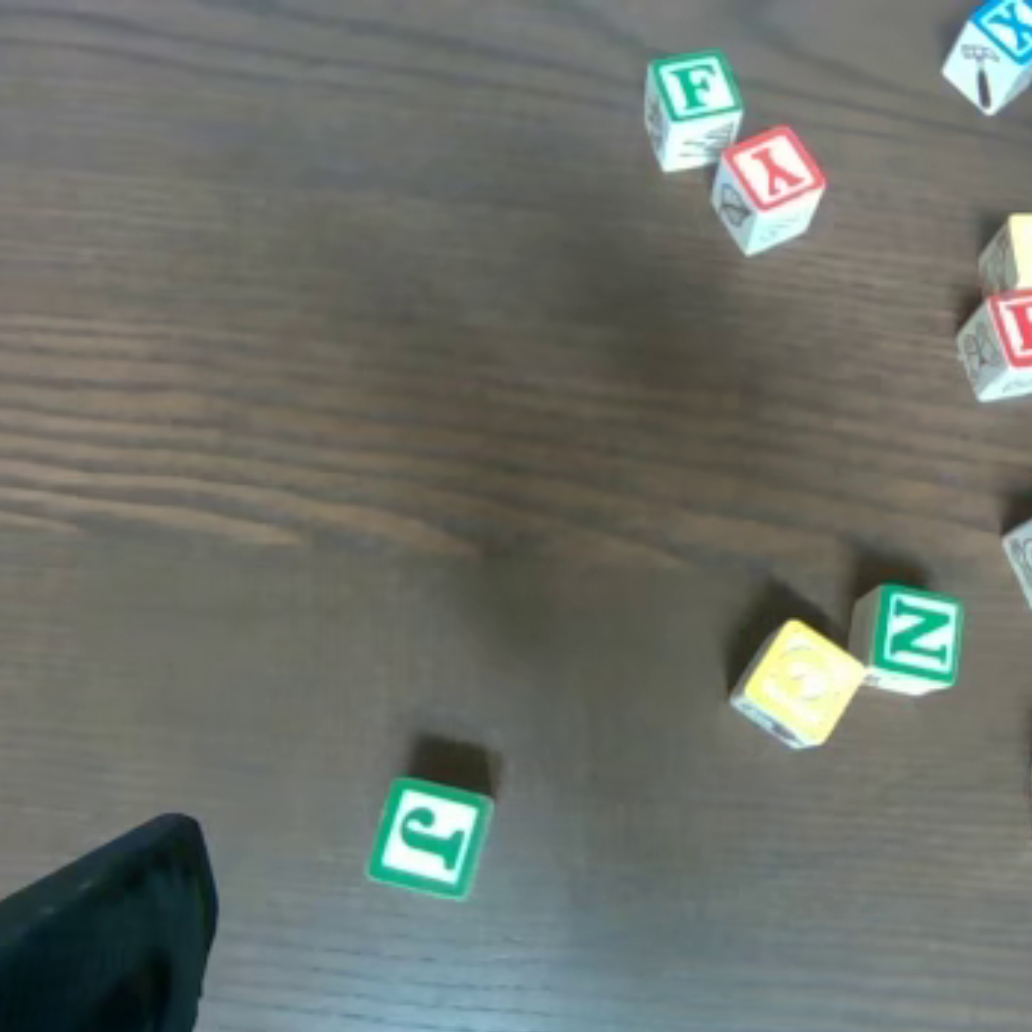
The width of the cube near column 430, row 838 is 0.031m.
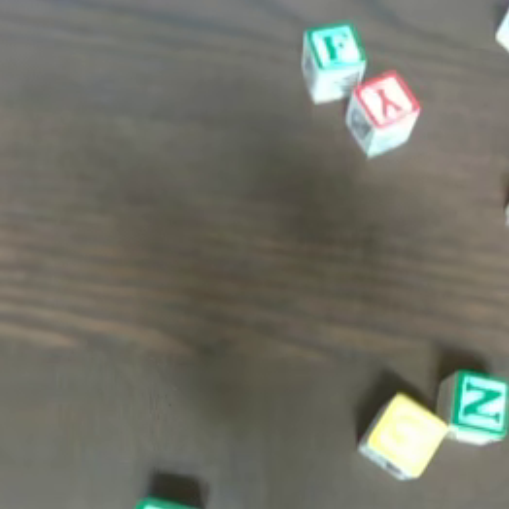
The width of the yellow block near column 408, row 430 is 0.031m.
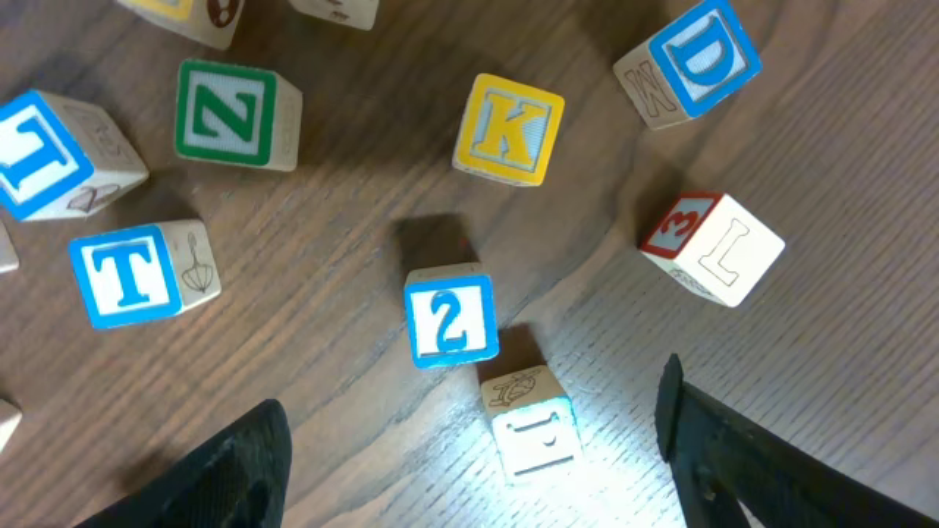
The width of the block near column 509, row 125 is 0.031m.
